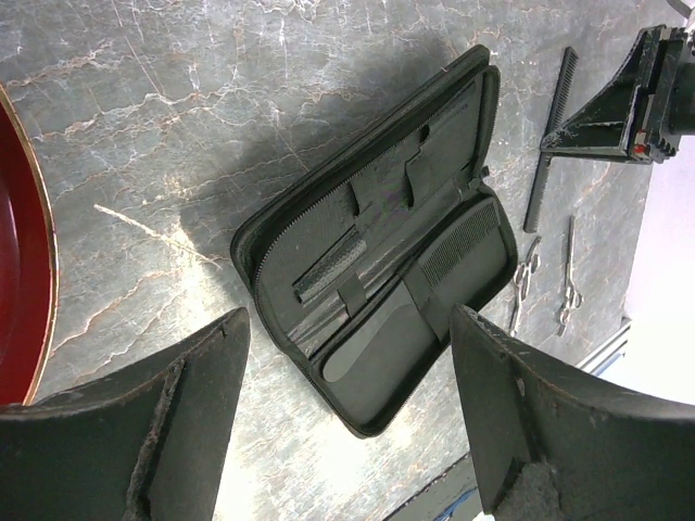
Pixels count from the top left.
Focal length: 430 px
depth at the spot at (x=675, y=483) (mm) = 49
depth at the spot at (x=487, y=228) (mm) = 363
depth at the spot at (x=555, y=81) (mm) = 412
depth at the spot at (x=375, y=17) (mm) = 260
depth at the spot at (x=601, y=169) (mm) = 531
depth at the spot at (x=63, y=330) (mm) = 193
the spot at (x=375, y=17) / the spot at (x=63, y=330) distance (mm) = 243
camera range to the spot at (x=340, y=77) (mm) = 255
